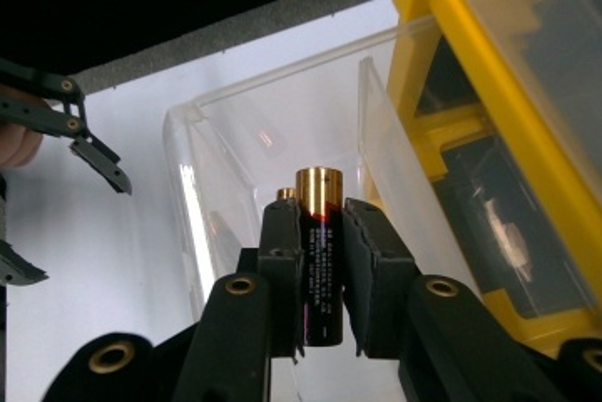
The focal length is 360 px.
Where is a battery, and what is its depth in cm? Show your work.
Position in the image: (320, 180)
Edge pixels: (319, 166), (319, 345)
Apparent span = 345 - 166 = 179 px
Actual span ≈ 5.1 cm
Depth = focal length * actual span / apparent span = 360 * 5.1 / 179 = 10.3 cm
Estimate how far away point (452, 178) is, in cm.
18.9
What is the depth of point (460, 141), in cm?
19.3
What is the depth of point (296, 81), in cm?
13.6
